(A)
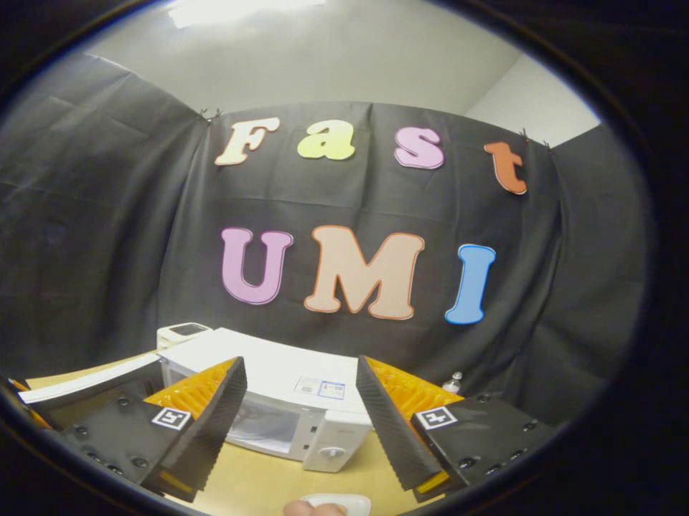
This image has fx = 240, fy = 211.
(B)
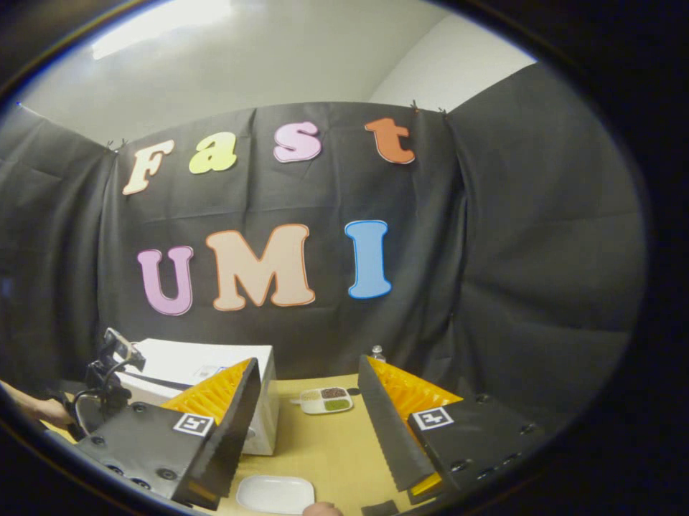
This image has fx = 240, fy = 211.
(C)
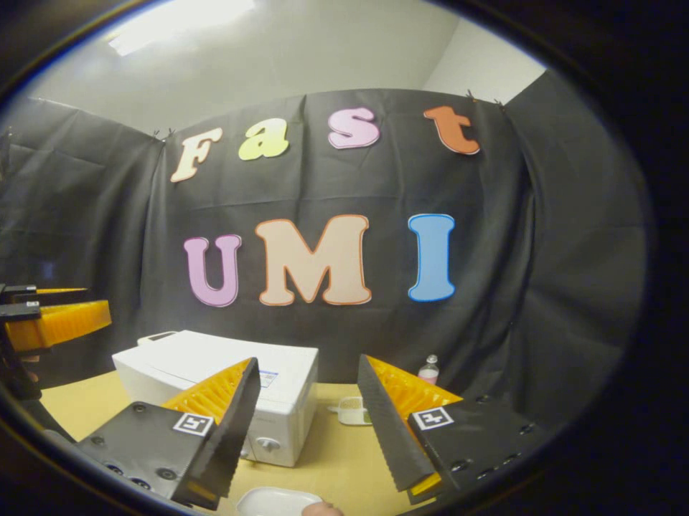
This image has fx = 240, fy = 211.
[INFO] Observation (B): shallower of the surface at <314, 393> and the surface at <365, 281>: the surface at <314, 393>
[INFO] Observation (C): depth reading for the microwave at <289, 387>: 31.9 cm
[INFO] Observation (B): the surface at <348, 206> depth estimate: 80.5 cm
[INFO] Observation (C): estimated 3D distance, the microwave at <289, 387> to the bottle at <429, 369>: 41.7 cm
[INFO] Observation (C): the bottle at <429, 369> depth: 54.5 cm
